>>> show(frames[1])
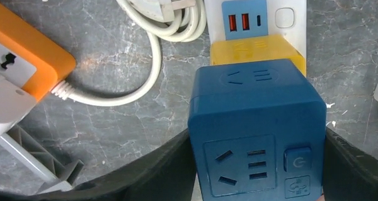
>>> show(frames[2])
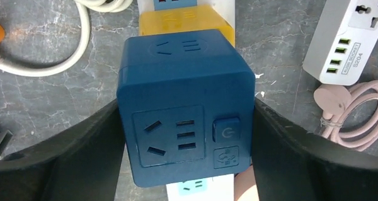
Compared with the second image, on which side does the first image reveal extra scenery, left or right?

left

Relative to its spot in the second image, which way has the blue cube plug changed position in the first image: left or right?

right

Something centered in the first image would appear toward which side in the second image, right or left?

left

